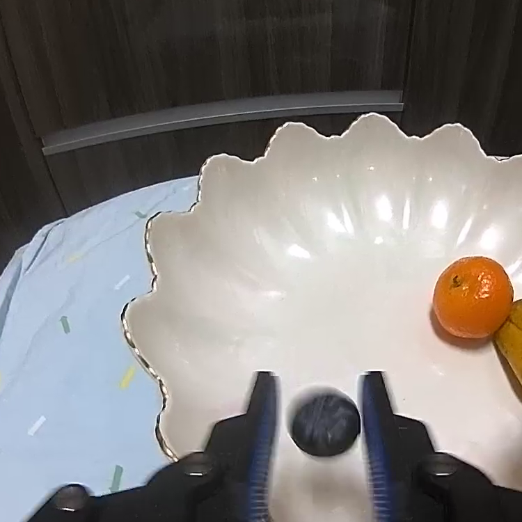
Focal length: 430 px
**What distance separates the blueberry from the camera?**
4 in

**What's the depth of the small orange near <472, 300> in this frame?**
9 in

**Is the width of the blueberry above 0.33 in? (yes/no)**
yes

